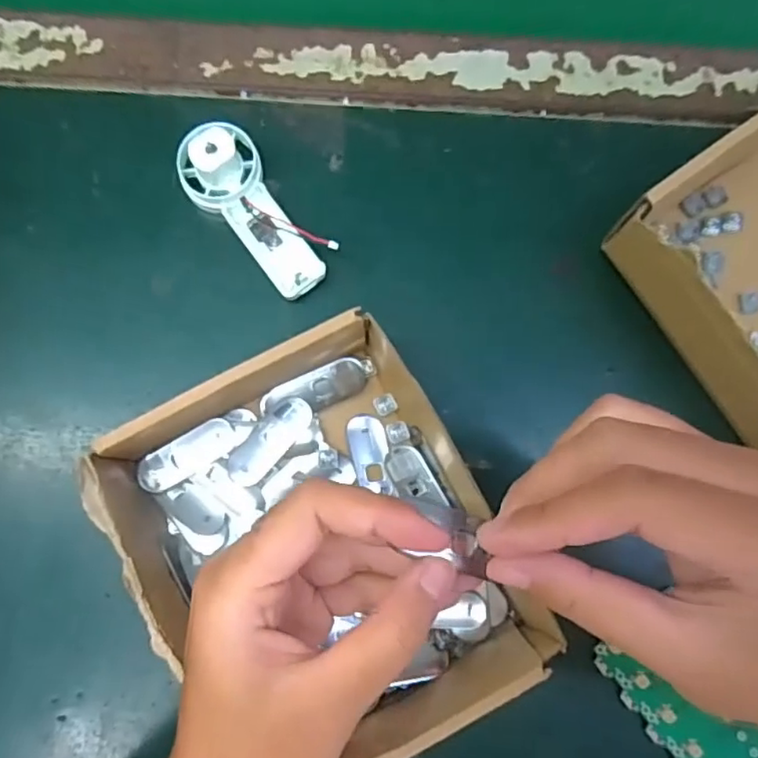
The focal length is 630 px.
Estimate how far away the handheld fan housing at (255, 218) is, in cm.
30.2
